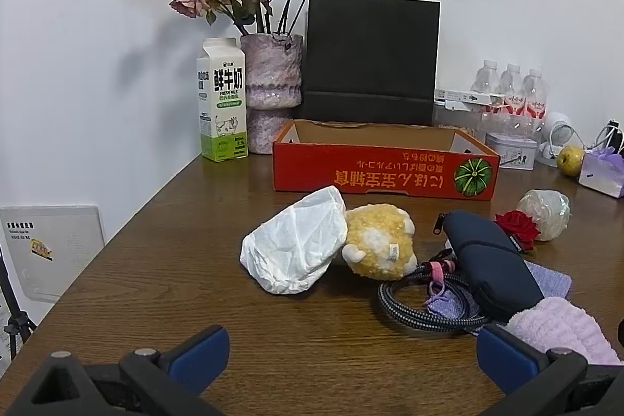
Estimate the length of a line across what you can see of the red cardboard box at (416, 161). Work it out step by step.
True span ≈ 32.2 cm
Opposite edges: (273, 154), (498, 165)
Span in the image = √((498 − 273)² + (165 − 154)²) = 225 px
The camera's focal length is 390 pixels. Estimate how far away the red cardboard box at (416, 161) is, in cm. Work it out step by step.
Depth = focal length × true span / span in the image = 390 × 32.2 / 225 = 55.8 cm
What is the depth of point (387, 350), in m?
0.261
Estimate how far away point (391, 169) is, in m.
0.535
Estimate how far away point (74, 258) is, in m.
0.911
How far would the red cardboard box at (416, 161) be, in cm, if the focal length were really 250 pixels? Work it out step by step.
Depth = focal length × true span / span in the image = 250 × 32.2 / 225 = 35.8 cm
